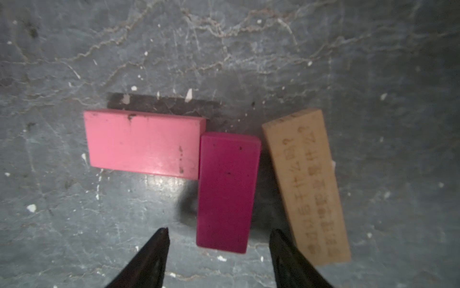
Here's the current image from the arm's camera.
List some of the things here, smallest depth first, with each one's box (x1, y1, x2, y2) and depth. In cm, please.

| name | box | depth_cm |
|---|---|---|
| brown cardboard box | [262, 108, 351, 265] | 7.3 |
| pink block | [196, 132, 261, 253] | 7.8 |
| pink block | [84, 109, 206, 180] | 8.0 |

